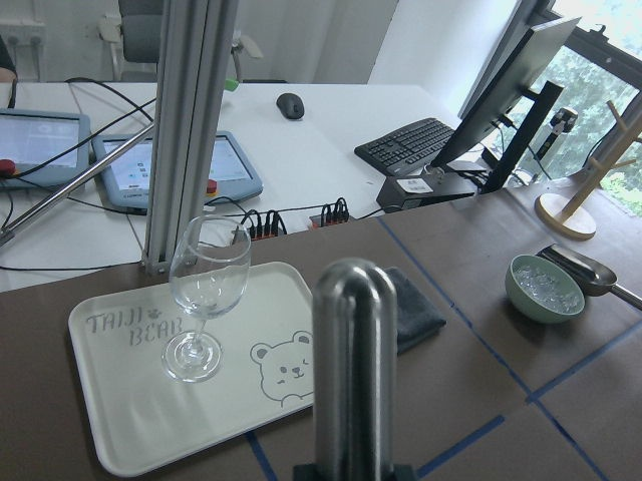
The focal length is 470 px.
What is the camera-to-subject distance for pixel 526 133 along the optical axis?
1.10 m

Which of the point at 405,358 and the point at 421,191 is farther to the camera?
the point at 421,191

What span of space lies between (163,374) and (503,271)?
2.271ft

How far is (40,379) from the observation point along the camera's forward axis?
0.50 meters

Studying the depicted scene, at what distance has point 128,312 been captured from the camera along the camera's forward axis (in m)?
0.60

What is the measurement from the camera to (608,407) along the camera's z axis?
736 mm

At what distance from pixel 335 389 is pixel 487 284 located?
0.84 metres

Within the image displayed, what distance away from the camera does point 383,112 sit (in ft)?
5.61

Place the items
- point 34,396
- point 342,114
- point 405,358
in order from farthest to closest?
1. point 342,114
2. point 405,358
3. point 34,396

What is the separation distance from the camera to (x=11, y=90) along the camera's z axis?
1084mm

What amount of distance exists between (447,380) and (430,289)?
0.20 meters

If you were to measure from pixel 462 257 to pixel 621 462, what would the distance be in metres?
0.43

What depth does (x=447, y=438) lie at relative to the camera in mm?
603

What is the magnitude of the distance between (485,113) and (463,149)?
0.10 metres

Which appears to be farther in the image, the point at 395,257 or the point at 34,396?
the point at 395,257

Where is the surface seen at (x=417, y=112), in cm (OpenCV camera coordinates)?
(37.6, -51.0, 182.2)

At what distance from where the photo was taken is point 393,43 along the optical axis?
220.1 cm

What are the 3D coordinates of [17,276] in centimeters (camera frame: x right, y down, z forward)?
(-46.7, 5.1, 71.5)

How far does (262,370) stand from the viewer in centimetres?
59.6

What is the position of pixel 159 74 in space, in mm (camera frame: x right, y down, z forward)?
(-159, -167, 460)

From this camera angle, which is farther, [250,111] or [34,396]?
[250,111]

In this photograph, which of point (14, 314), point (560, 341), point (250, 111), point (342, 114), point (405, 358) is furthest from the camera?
point (342, 114)

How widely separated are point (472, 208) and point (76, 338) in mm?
889
